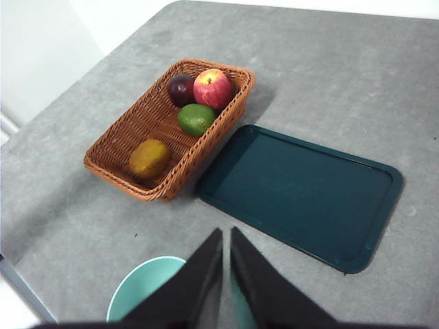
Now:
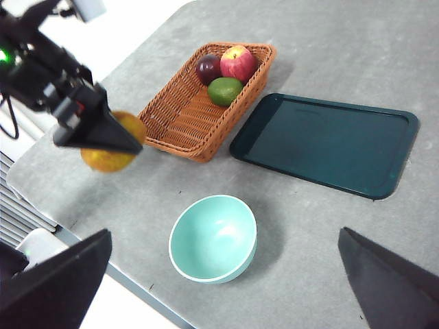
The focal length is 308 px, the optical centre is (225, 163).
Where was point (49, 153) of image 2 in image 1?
[4, 168]
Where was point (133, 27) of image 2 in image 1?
[117, 21]
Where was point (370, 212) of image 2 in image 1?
[339, 289]
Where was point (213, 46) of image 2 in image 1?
[189, 64]
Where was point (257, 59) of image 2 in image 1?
[235, 85]
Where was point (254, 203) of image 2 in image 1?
hidden
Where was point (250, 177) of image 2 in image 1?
[214, 225]
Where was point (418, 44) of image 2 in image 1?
[412, 82]
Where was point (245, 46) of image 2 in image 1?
[223, 69]
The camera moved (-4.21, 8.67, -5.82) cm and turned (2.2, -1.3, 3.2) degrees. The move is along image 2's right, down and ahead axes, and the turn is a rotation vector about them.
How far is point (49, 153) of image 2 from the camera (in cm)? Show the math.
In image 1: (4, 168)
Lens distortion: small
Corrected for the turn = (4, 168) rotated by (-2.2, 1.3, -3.2) degrees = (15, 192)
Shift in y = 192 - 153 = 39 px
Pixels from centre = 192 - 163 = 29 px
Depth = (focal length * move down - pixels from centre * move ahead) / shift = (308 * 8.67 - 29 * (-5.82)) / 39 = (2670.36 - (-168.78)) / 39 = 2839.14 / 39 = 72.8 cm
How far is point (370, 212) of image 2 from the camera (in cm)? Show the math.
In image 1: (339, 289)
Lens distortion: small
Corrected for the turn = (339, 289) rotated by (-2.2, 1.3, -3.2) degrees = (356, 297)
Shift in y = 297 - 212 = 85 px
Pixels from centre = 297 - 163 = 134 px
Depth = (focal length * move down - pixels from centre * move ahead) / shift = (308 * 8.67 - 134 * (-5.82)) / 85 = (2670.36 - (-779.88)) / 85 = 3450.24 / 85 = 40.6 cm
